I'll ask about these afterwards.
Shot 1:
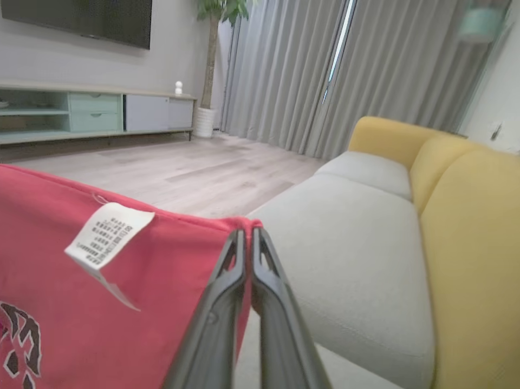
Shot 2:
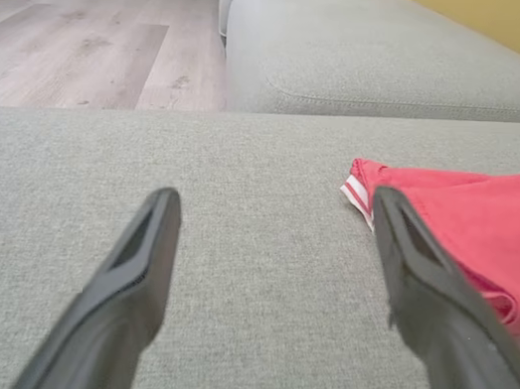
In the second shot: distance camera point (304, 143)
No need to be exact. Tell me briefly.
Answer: Close to 0.4 m.
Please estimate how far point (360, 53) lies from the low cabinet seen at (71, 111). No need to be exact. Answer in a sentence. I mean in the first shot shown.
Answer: The distance is about 3.0 m.
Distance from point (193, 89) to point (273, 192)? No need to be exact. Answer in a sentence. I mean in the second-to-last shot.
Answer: My estimate is 2.1 m.
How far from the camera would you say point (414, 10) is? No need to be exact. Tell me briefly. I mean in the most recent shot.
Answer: Maybe 1.2 m.
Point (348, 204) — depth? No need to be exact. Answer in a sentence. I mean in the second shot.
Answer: I'd say 0.3 m.
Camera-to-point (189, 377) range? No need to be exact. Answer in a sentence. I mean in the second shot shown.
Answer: Its depth is about 0.2 m.
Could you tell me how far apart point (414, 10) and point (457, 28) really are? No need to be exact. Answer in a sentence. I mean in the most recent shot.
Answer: That's roughly 0.2 m.
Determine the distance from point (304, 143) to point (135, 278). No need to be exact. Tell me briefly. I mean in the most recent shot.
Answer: Around 0.3 m, point to point.
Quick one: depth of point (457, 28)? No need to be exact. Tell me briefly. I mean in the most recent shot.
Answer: 1.0 m from the camera.
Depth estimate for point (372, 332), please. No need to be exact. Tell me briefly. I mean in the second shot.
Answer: 0.2 m.
